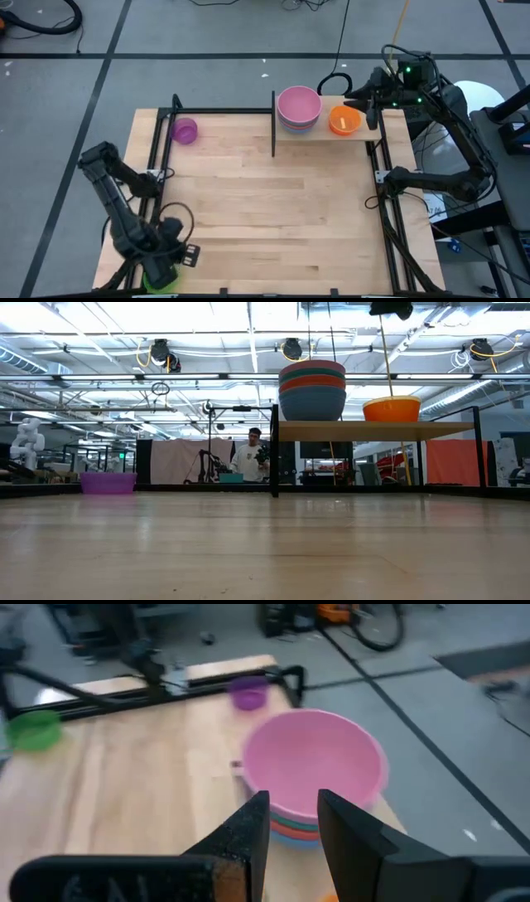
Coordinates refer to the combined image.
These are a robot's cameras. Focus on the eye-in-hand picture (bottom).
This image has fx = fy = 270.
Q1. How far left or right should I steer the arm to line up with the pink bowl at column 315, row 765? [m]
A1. right by 0.050 m

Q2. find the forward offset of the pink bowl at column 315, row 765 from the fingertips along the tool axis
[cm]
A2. 21.1 cm

